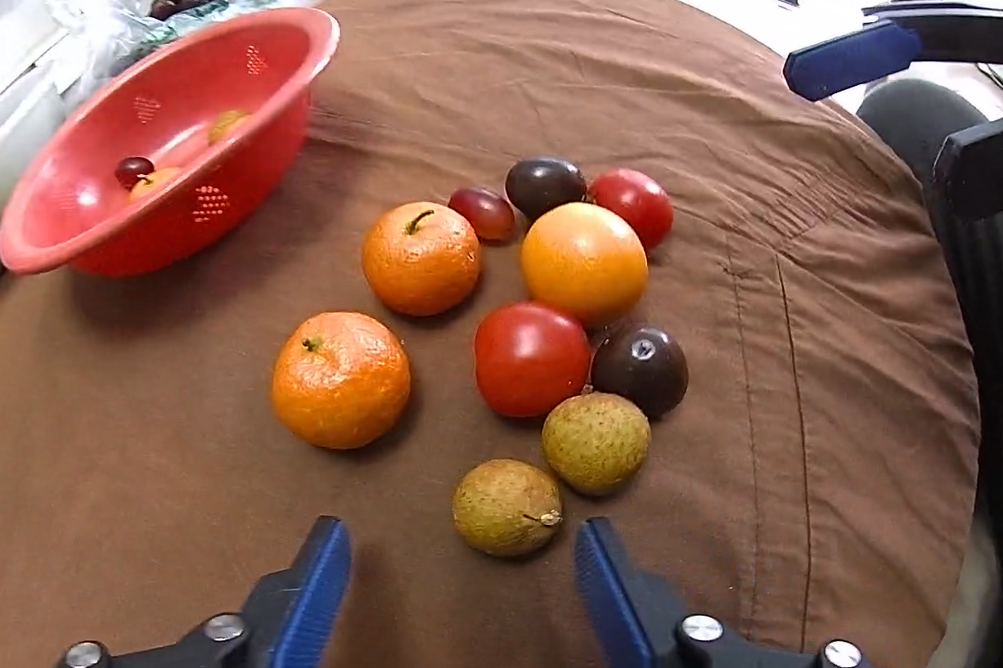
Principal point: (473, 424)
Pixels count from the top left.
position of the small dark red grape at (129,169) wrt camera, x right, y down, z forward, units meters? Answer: (-0.196, -0.137, 0.228)
